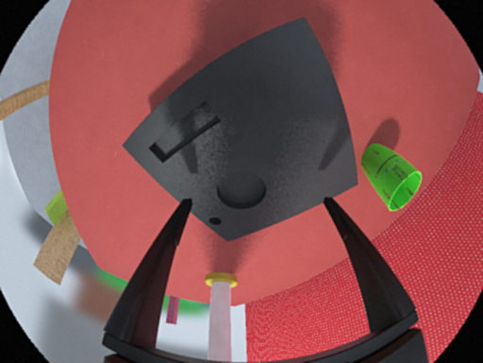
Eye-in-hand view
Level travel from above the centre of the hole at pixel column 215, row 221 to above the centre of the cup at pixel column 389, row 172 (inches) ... 8 in
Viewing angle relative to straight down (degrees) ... 38 degrees
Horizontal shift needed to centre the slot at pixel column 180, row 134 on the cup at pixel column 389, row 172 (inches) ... 9 in
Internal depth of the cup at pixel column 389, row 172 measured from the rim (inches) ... 3 in
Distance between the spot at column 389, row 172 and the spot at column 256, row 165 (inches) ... 6 in
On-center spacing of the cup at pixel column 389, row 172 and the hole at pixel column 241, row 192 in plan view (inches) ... 7 in
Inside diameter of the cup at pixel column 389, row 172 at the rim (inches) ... 2 in
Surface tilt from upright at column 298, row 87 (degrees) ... 90 degrees
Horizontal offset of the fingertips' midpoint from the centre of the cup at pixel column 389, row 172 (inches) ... 7 in
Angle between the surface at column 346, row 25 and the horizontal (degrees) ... 0 degrees
